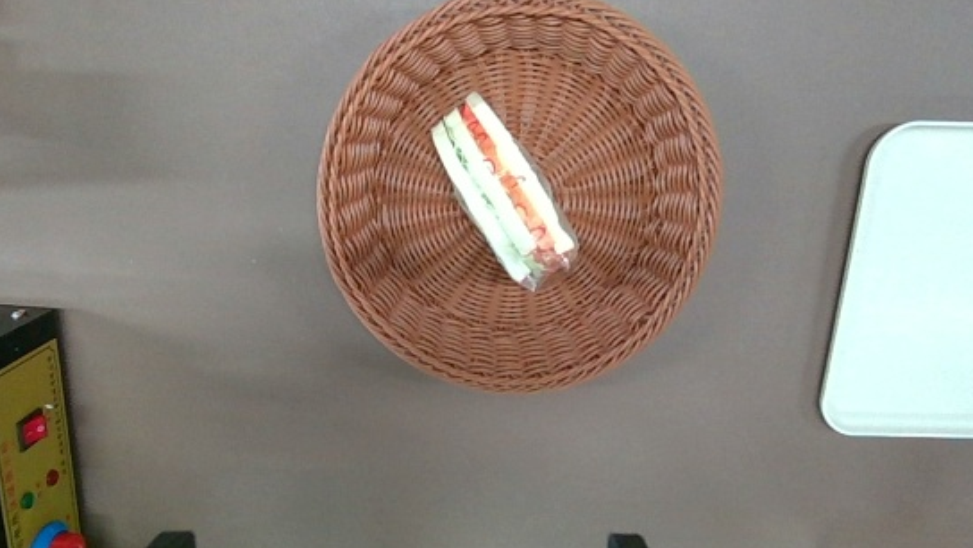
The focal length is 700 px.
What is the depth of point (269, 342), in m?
0.598
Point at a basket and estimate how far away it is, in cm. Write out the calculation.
Position in the image: (634, 303)
Opposite edges: (317, 189), (719, 189)
Span in the image = 719 - 317 = 402 px
Physical span ≈ 28.8 cm
Depth = focal length × physical span / span in the image = 700 × 28.8 / 402 = 50.1 cm
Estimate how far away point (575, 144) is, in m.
0.521
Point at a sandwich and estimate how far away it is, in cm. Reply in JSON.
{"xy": [503, 192], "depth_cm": 45.9}
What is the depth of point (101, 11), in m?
0.521
